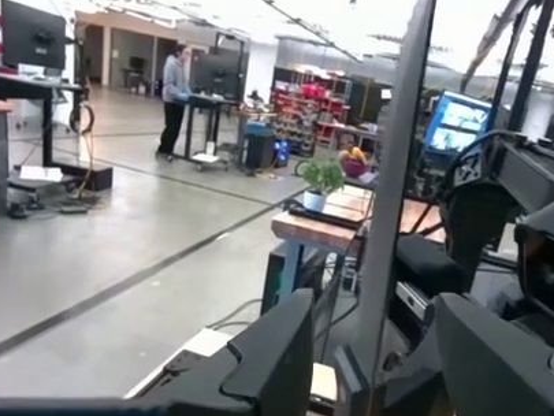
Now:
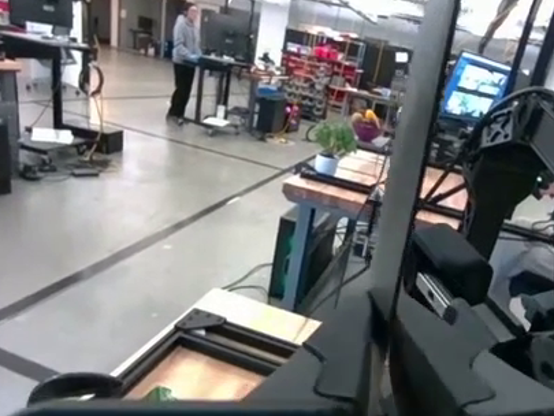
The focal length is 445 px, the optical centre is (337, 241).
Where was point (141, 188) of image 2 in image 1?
[130, 224]
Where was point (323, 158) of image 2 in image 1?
[311, 194]
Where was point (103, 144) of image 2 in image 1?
[92, 181]
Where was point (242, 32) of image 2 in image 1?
[232, 71]
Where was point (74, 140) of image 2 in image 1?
[63, 177]
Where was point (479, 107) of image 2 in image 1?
[462, 143]
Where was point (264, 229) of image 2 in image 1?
[253, 264]
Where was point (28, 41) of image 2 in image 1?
[20, 83]
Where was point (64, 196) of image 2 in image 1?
[52, 234]
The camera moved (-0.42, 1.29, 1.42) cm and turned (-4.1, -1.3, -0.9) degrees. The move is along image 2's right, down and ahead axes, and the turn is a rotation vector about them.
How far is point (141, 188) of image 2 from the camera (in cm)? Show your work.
Match in image 1: (130, 224)
Lens distortion: small
Without the rotation = (130, 224) rotated by (4.1, 1.3, 0.9) degrees = (142, 189)
Disparity in x = 142 - 141 = 1 px, too small to triangulate
Depth ≈ 365.7 cm
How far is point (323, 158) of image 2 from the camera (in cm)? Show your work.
Match in image 1: (311, 194)
Lens distortion: small
Without the rotation = (311, 194) rotated by (4.1, 1.3, 0.9) degrees = (322, 161)
Disparity in y = 161 - 158 = 3 px, too small to triangulate
Depth ≈ 186.5 cm
